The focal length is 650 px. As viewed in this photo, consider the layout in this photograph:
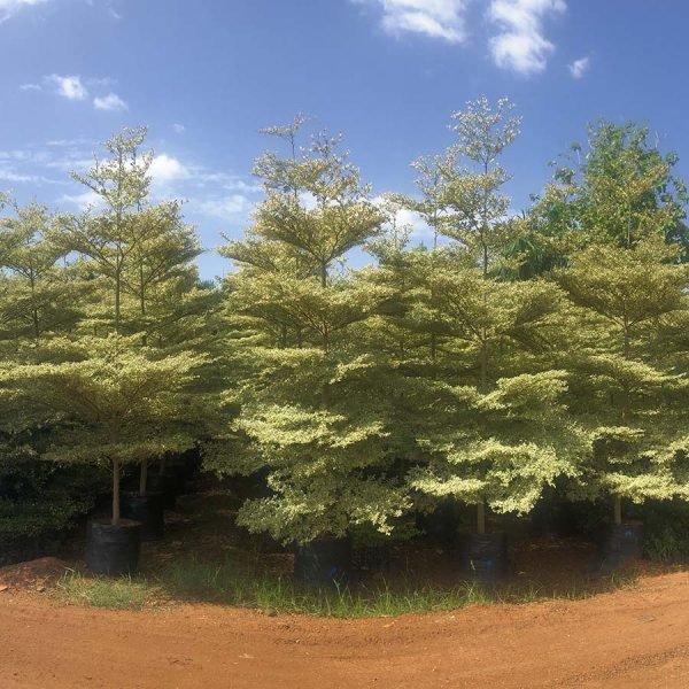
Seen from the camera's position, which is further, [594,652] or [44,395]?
[44,395]

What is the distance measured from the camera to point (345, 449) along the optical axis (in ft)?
27.1

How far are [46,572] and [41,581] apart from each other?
27 centimetres

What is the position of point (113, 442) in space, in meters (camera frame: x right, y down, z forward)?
(-3.19, 1.35, 8.98)

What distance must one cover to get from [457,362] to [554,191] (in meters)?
3.34

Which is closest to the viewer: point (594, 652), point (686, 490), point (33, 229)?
point (594, 652)

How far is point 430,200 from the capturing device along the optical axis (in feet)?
32.9

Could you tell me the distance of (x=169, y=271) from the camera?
1291 centimetres

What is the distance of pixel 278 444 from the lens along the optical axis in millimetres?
8461

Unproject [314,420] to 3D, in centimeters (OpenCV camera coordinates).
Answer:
(-38, 96, 822)

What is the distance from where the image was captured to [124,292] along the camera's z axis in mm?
12578

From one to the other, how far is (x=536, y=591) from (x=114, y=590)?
209 inches

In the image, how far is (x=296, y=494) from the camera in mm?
8180

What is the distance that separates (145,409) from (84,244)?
2.85m

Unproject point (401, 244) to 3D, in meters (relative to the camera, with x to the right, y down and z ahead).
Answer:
(0.92, -1.62, 10.51)

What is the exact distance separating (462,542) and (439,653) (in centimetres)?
268

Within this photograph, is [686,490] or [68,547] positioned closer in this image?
[686,490]

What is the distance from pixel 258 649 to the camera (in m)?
6.48

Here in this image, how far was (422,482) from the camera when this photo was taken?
812 centimetres

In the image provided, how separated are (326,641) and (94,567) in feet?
12.1

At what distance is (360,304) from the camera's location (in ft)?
28.5

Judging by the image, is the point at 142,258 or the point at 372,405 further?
the point at 142,258

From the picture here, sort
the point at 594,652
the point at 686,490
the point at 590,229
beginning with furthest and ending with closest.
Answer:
the point at 590,229 > the point at 686,490 > the point at 594,652
